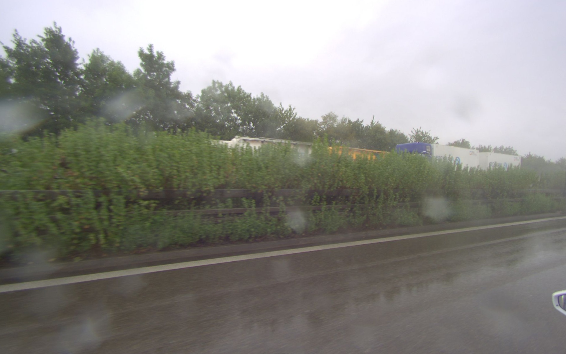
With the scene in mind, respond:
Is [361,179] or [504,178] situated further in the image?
[504,178]

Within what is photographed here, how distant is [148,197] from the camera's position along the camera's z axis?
5.82 m

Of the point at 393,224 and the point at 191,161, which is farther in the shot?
the point at 393,224

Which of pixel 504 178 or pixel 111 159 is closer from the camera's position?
pixel 111 159

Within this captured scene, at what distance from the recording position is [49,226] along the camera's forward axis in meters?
4.70

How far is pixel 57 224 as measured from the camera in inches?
189

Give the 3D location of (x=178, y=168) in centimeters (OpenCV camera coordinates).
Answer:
(-209, -20, 567)

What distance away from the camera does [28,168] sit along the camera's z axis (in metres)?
5.98

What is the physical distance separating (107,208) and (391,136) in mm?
41628

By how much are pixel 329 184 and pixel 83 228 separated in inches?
221

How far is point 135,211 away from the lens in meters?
5.45

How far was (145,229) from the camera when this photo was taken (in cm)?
551

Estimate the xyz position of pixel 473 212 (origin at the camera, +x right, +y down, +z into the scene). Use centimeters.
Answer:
(735, 124, 1130)

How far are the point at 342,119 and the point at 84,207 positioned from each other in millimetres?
37985

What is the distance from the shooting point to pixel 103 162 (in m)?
5.45

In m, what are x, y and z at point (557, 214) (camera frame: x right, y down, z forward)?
(12.36, 1.57, 13.20)

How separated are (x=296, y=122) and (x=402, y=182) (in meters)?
26.2

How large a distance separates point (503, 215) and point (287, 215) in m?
10.7

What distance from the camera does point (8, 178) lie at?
16.5ft

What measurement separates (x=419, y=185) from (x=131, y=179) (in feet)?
26.7

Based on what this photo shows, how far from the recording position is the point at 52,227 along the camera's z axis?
473 cm

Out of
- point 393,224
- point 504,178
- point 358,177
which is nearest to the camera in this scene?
point 358,177

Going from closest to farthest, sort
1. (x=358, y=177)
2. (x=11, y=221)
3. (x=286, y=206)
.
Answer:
(x=11, y=221), (x=286, y=206), (x=358, y=177)
